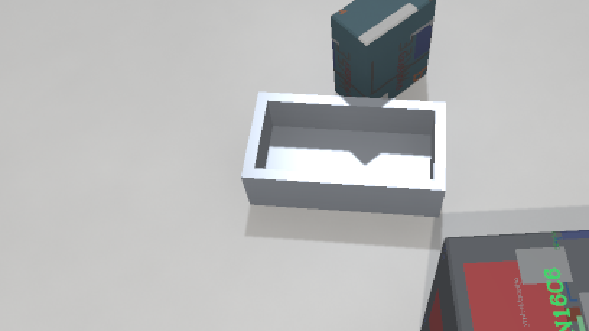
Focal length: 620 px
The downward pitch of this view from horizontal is 58°.
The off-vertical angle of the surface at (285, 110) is 0°.
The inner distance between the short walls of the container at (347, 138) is 7.5 centimeters.
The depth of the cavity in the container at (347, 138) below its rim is 1.9 centimeters.
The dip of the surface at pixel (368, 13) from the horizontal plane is 0°.
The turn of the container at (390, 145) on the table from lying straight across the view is 8°.
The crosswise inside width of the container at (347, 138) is 3.5 centimeters.
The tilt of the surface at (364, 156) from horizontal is 0°.
